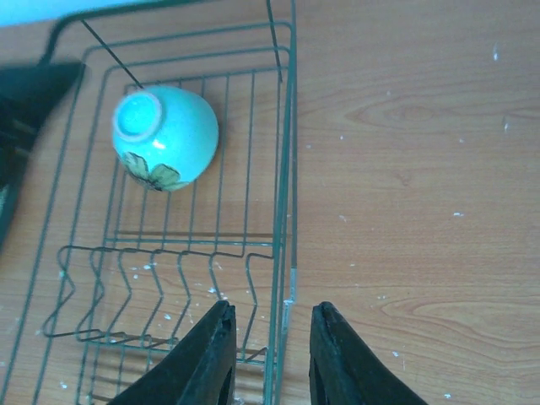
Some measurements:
Is the straight-line distance between the gripper's fingertips and the bowl seen at (165, 130) at most 430 mm?
Options: Yes | No
Yes
Which side should the gripper move toward to decrease its distance from the dish rack seen at (136, 261)?
Options: right | left
left
vertically in the picture, does the dish rack seen at (136, 261) go down or up to reach the bowl seen at (165, 130)?
Options: up | down
up
Does 100 mm of forward motion overshoot the dish rack seen at (136, 261), in terms of where the gripper's fingertips end up?
Options: No | Yes
No
